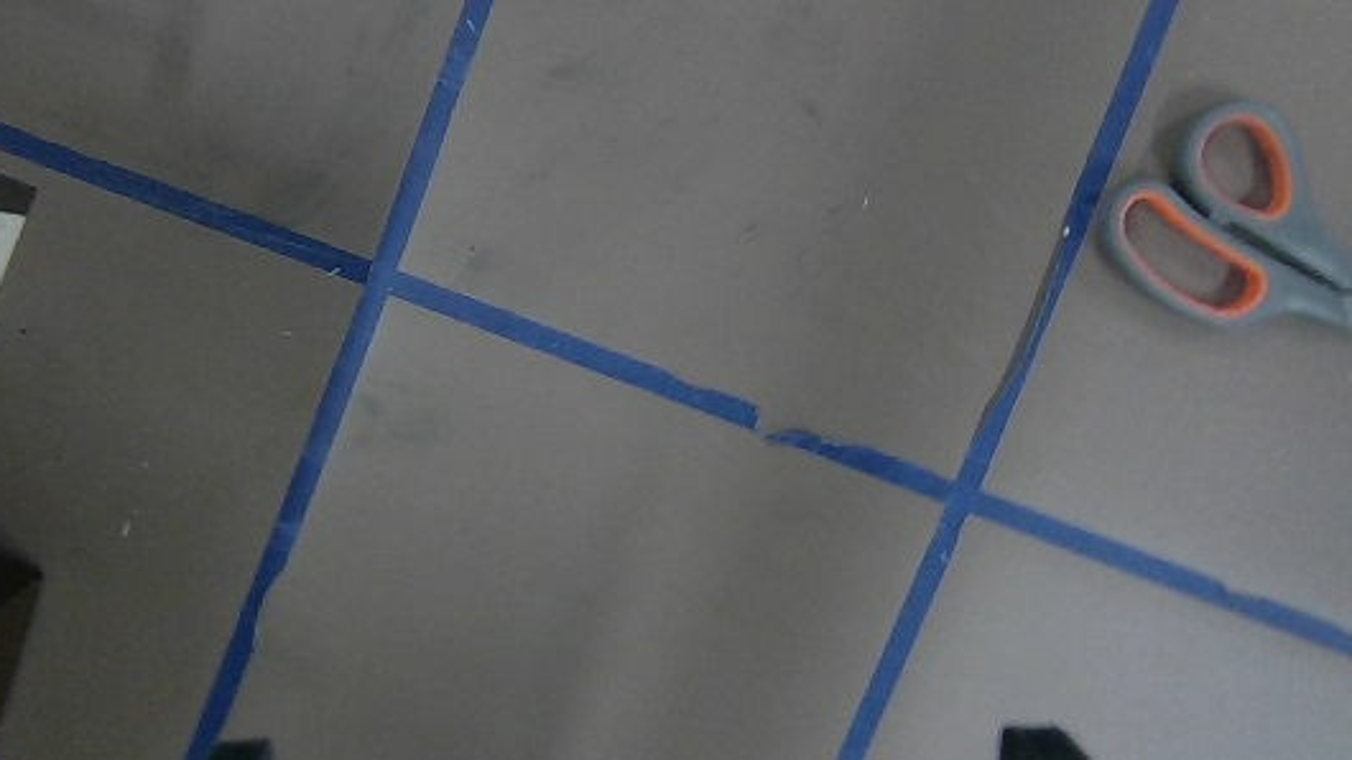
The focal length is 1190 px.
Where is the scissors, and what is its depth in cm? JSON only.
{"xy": [1258, 235], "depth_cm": 43.2}
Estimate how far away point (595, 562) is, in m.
0.455
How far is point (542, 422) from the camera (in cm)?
45.0
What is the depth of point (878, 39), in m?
0.435
